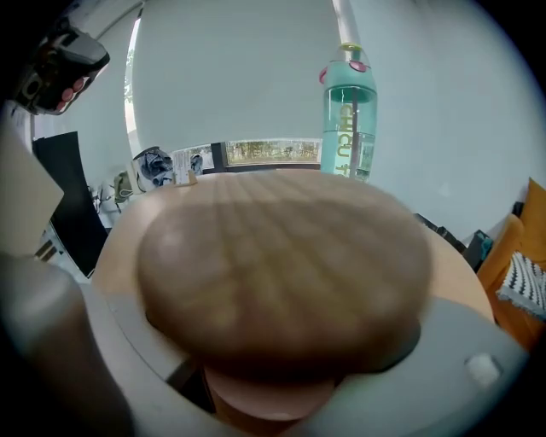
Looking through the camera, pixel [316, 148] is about 975mm away.
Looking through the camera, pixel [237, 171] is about 956mm away.
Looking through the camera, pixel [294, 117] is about 676mm away.
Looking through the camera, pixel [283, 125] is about 708mm away.
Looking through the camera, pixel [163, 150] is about 775mm away.
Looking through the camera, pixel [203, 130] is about 718mm away.
